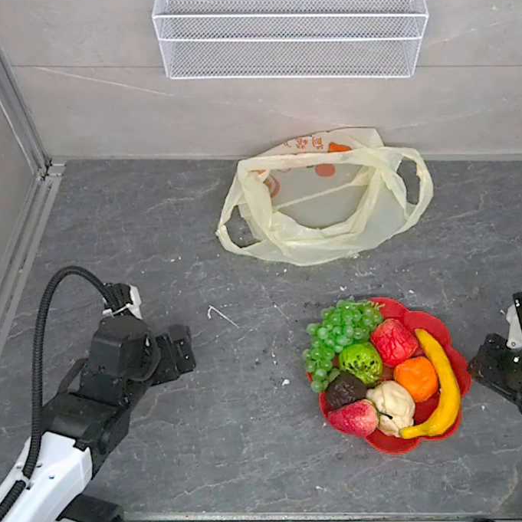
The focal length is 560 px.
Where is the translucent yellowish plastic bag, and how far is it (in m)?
(328, 195), 1.161 m
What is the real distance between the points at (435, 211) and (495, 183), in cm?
16.4
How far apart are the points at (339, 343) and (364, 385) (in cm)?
7.3
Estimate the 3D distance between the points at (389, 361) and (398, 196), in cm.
34.4
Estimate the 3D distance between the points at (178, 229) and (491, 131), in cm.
69.7
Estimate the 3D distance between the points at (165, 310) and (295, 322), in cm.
23.3
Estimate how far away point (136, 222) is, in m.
1.125
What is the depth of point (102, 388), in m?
0.631
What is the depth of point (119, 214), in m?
1.142
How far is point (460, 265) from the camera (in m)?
1.061
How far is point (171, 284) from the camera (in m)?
1.032
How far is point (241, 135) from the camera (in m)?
1.217
